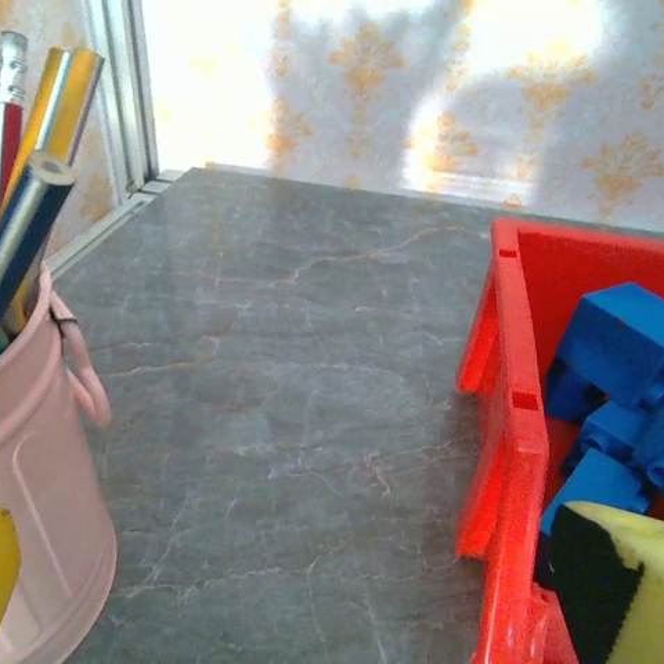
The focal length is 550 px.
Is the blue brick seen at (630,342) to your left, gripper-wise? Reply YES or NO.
NO.
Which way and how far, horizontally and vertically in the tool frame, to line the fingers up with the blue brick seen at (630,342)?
Move 13.5 cm right and 2.1 cm down.
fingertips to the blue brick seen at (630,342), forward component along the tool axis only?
11.8 cm from the fingertips.
